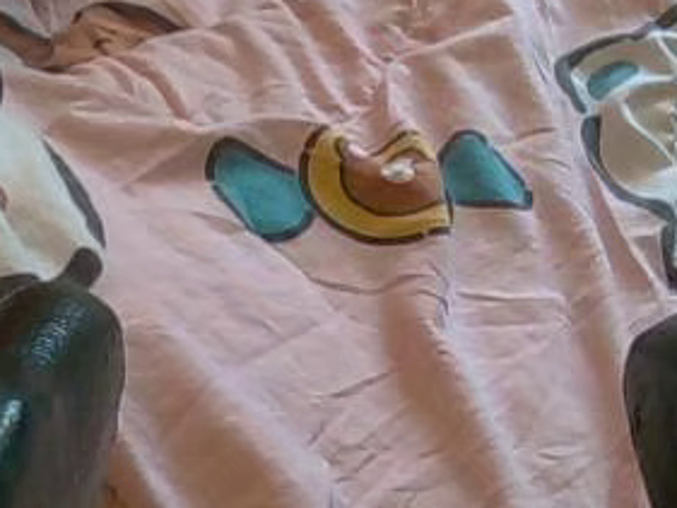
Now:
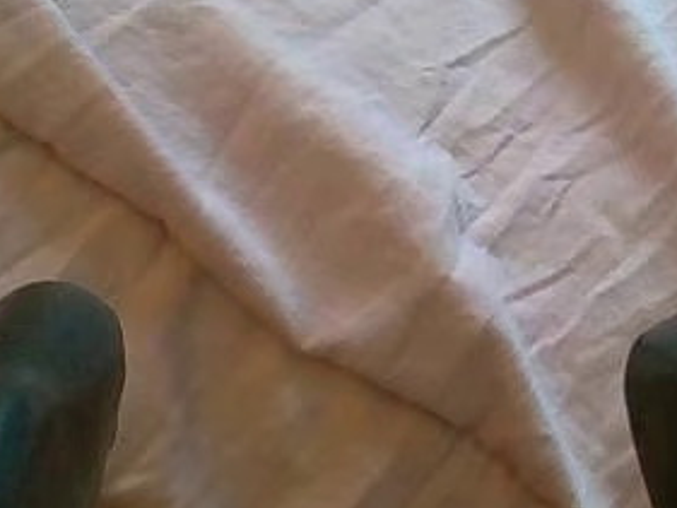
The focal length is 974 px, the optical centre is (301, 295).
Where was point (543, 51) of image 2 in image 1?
[401, 394]
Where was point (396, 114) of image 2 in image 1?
[293, 428]
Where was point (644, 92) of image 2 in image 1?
[470, 435]
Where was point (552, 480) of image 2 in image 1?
out of view
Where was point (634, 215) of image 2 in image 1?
out of view
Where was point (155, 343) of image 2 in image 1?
out of view
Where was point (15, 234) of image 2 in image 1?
hidden
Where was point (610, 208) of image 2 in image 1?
out of view
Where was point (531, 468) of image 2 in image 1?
out of view
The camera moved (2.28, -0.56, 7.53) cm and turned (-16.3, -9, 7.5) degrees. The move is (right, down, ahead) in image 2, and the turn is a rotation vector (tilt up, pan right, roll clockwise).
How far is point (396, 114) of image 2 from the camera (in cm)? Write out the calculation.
Match in image 1: (293, 428)
Lens distortion: small
With the camera's turn undone = (293, 428) rotated by (16.3, 9, -7.5) degrees = (447, 139)
Shift in x = 447 − 396 = 51 px
Pixels from centre = 447 − 301 = 146 px
Depth = (focal length × move right − pixels from centre × move ahead) ÷ shift = (974 × 2.28 − 146 × 7.53) ÷ 51 = (2220.72 − 1099.38) ÷ 51 = 1121.34 ÷ 51 = 22.0 cm
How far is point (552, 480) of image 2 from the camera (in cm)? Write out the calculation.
Match in image 1: out of view, so can't triangulate
Estimated depth ≈ 20.2 cm
